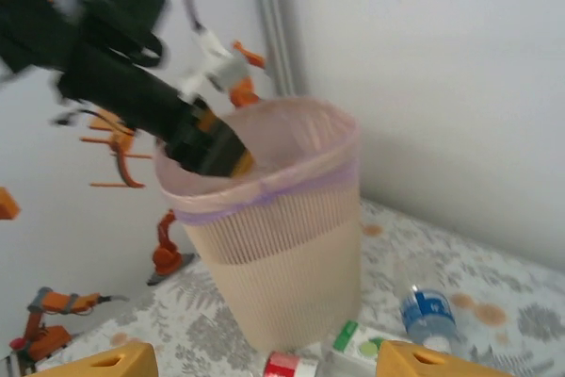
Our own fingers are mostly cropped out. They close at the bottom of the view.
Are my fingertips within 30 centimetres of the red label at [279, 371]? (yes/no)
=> No
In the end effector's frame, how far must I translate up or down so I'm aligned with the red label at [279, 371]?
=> Down: 29.4 centimetres
